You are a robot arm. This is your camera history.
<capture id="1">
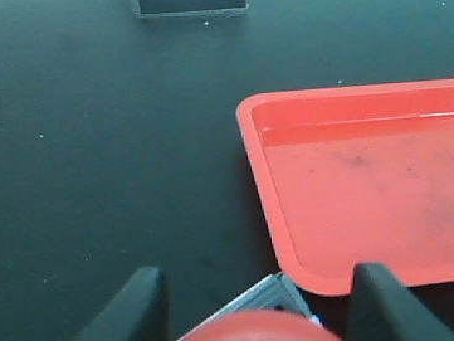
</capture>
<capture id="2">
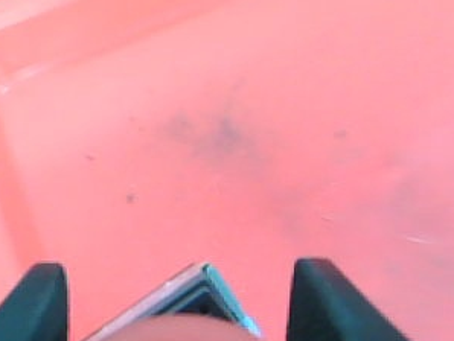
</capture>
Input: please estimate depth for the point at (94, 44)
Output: approx. 12.9 inches
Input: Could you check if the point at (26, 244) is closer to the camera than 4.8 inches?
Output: nope
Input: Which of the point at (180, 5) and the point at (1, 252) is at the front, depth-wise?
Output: the point at (1, 252)
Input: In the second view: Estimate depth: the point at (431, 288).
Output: approx. 11.7 inches
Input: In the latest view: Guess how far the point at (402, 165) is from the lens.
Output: approx. 12.3 inches
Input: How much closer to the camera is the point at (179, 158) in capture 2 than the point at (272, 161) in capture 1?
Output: 10.6 inches
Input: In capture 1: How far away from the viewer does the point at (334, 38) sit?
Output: approx. 31.2 inches
